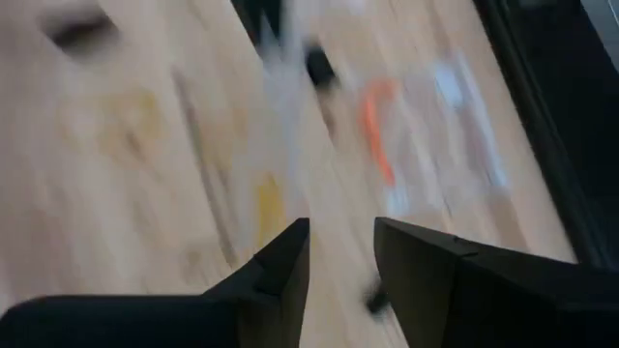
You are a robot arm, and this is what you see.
Input: Tell me the distance from the camera to the point at <206, 156>.
Output: Approximately 30 centimetres.
Input: Tell me the distance from the camera to the point at <108, 37>.
Output: Approximately 30 centimetres.
Input: What's the depth of the point at <428, 131> in this frame?
Output: Approximately 34 centimetres.
Input: Which of the point at <445, 279> or the point at <119, 204> is the shorter distance from the camera?
Output: The point at <445, 279>.
